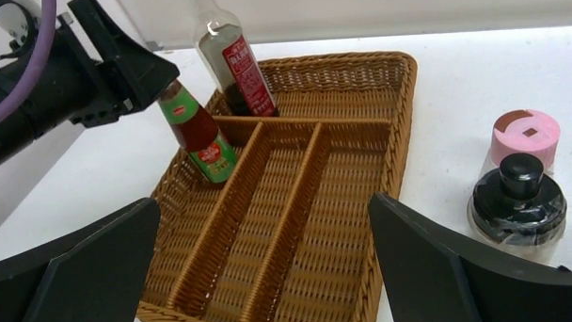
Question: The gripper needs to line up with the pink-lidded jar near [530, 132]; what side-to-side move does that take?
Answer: To line the gripper up with the pink-lidded jar near [530, 132], it needs to move 21.0cm right.

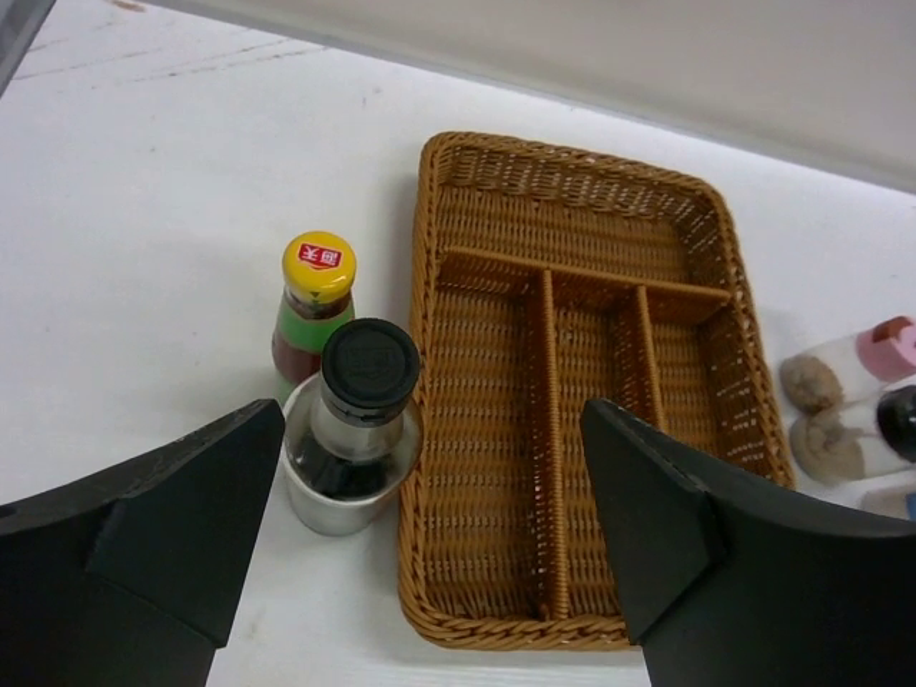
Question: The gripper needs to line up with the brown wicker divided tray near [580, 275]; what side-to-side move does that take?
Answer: To line the gripper up with the brown wicker divided tray near [580, 275], it needs to move 11.1cm right.

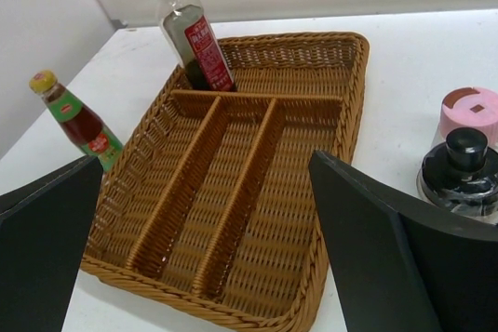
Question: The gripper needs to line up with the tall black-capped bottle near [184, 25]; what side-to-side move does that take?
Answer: To line the gripper up with the tall black-capped bottle near [184, 25], it needs to move 3.4cm left.

